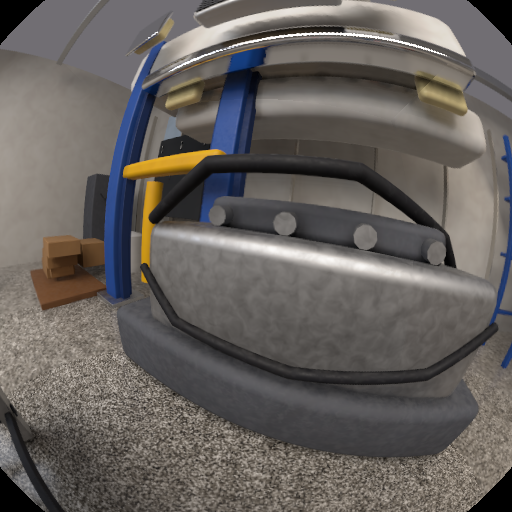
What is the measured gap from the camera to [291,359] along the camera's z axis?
69.6 centimetres

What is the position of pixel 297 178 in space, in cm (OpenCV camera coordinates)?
(58.0, -108.3, 261.3)

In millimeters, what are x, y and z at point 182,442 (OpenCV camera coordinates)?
(-343, 871, 598)

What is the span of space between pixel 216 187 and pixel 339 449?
185.4 cm

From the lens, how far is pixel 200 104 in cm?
161.5

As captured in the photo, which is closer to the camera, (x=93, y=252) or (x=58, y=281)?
(x=58, y=281)

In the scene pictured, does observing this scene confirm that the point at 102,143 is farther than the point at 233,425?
Yes

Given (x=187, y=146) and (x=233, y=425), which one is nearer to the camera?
(x=233, y=425)

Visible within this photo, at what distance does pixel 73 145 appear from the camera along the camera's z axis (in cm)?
232.6

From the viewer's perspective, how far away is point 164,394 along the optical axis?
0.874 m

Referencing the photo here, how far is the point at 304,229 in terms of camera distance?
77.2 centimetres

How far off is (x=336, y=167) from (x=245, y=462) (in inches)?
48.66

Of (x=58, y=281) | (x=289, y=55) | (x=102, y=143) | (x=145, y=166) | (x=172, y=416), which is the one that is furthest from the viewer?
(x=102, y=143)

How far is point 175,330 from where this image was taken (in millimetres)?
932

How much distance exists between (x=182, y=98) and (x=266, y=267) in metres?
1.860

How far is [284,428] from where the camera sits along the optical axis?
0.637m

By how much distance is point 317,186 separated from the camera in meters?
2.524

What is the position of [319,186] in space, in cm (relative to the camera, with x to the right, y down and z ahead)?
(86.3, -94.4, 251.4)

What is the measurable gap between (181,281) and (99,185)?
3176 millimetres

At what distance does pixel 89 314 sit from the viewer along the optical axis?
139.9 cm

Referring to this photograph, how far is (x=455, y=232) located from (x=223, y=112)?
323.0 centimetres

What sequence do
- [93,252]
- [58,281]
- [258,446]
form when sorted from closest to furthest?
[258,446]
[58,281]
[93,252]

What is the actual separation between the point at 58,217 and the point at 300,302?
14.682ft
